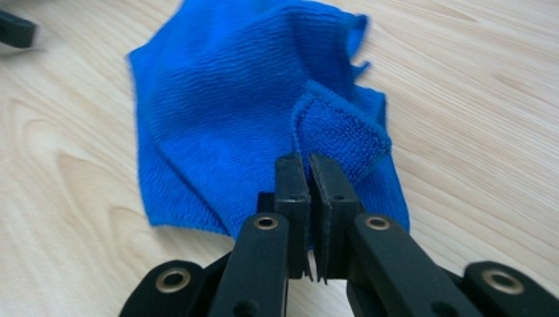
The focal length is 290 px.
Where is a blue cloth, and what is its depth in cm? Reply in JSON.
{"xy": [249, 95], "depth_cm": 16.3}
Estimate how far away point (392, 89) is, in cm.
19.1
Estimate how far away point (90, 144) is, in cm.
17.8
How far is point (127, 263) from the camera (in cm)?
13.8
